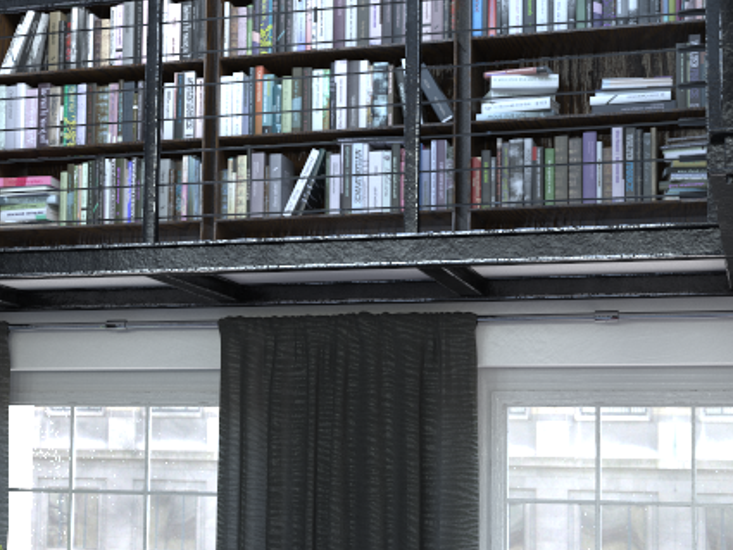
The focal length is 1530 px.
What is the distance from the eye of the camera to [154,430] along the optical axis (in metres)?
5.80

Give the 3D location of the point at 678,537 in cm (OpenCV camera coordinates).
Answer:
(106, 90, 527)

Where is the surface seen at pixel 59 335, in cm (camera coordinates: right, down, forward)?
(-118, 23, 579)

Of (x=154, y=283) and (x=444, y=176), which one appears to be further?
(x=154, y=283)

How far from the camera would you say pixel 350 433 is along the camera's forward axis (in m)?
5.37

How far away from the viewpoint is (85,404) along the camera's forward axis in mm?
5858

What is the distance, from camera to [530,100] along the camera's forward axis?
17.0ft

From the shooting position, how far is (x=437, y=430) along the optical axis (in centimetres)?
531

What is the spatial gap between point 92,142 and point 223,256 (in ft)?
3.76

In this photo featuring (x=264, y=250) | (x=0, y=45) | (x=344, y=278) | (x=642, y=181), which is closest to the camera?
(x=264, y=250)

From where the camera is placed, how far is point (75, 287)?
568 centimetres

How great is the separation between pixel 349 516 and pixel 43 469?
133 centimetres

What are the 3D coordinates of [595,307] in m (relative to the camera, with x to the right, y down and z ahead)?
(0.78, 0.12, 5.30)

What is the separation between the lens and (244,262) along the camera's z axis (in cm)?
466

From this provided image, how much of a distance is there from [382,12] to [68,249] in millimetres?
1408

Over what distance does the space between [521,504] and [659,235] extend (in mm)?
1423

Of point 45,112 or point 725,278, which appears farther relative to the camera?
point 45,112

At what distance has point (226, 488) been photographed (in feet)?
17.9

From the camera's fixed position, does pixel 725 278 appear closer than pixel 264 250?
No

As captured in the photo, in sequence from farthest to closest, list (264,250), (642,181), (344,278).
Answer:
(344,278), (642,181), (264,250)

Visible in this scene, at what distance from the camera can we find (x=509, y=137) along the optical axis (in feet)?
17.7

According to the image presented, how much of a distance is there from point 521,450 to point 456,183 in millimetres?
989

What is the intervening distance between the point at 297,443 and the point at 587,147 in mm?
1429
